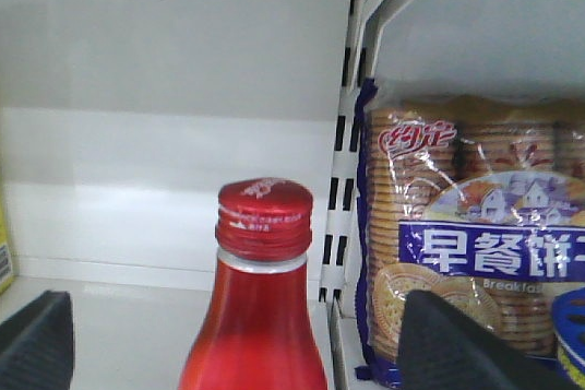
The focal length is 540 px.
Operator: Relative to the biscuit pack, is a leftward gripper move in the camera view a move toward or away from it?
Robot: Away from
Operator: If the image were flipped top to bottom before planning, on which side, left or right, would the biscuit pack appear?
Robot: Right
